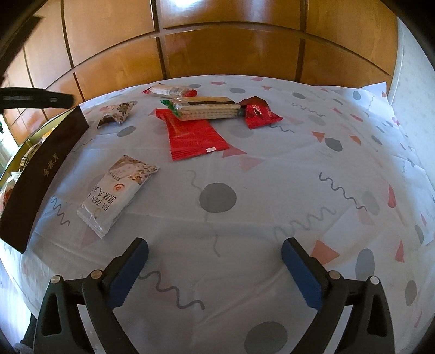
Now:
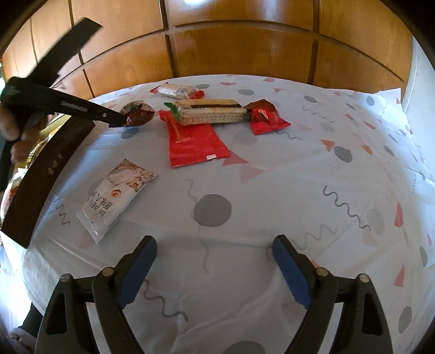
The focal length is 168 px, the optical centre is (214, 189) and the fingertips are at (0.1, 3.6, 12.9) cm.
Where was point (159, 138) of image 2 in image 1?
[157, 135]
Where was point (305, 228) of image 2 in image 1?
[307, 211]
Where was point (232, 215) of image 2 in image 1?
[237, 201]
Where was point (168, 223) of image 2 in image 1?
[175, 213]
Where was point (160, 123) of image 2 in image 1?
[157, 121]
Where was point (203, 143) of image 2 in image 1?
[202, 137]
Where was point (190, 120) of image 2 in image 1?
[188, 116]
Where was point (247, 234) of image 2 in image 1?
[253, 218]
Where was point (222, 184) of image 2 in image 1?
[224, 173]
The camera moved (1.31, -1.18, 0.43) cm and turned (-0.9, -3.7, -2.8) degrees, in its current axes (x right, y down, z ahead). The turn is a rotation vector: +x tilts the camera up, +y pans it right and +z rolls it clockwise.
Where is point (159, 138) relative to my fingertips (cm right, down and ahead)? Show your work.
In image 1: (157, 135)
Lens distortion: small
With the camera's turn undone = (157, 135) rotated by (0.9, 3.7, 2.8) degrees = (171, 131)
Disparity in x = 171 - 159 = 12 px
Pixels from centre = 171 - 214 = -43 px
Depth = (focal length · move right - pixels from centre · move ahead) / disparity = (168 · 1.31 - (-43) · 0.43) / 12 = (220.08 - (-18.49)) / 12 = 238.57 / 12 = 19.9 cm
Right of the camera ≈ -6.9 cm
Down from the camera ≈ -6.5 cm
Offset = (right, down, depth) - fingertips = (-6.9, -6.5, 19.9) - (0.1, 3.6, 12.9) = (-7.0, -10.1, 7.0) cm
If I closed now, would that point be between the fingertips? no
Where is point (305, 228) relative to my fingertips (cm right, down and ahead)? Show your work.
In image 1: (307, 211)
Lens distortion: too large to triangulate
Estimated depth ≈ 11.8 cm
Right of the camera ≈ 7.4 cm
Down from the camera ≈ 3.1 cm
Offset = (right, down, depth) - fingertips = (7.4, 3.1, 11.8) - (0.1, 3.6, 12.9) = (7.3, -0.5, -1.1) cm
If I closed now, would that point be between the fingertips? no
